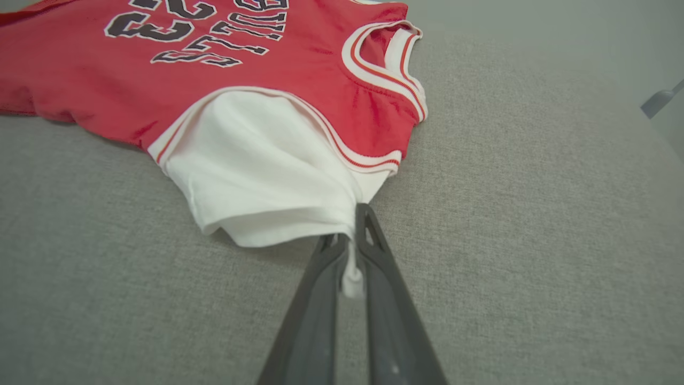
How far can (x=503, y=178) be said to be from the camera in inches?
6.80

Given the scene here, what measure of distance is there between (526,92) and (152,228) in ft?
1.01

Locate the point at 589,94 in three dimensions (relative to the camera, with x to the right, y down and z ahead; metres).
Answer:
(0.249, -0.097, 0.253)

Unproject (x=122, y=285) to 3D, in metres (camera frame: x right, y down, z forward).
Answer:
(-0.102, 0.044, 0.121)

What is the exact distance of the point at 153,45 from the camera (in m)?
0.21

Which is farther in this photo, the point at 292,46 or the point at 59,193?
the point at 292,46

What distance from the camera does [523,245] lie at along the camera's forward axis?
147 mm

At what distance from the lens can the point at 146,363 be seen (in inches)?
4.21

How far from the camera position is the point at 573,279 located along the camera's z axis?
0.14 metres

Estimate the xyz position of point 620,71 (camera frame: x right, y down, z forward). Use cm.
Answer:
(33.8, -14.6, 30.1)

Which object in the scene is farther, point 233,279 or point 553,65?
point 553,65

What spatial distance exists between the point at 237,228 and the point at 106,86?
0.15 m

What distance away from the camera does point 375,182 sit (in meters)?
0.14

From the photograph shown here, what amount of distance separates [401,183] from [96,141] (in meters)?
0.19

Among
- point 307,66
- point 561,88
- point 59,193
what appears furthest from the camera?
point 561,88

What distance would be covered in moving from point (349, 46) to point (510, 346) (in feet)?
0.76

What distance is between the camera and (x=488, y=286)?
133 millimetres

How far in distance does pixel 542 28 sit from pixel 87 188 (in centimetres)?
52.2

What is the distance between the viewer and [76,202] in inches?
5.44

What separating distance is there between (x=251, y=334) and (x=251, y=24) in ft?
0.85

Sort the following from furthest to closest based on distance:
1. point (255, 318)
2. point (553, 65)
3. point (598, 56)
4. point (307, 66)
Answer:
1. point (598, 56)
2. point (553, 65)
3. point (307, 66)
4. point (255, 318)

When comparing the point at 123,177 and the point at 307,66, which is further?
the point at 307,66

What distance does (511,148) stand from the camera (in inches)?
7.46
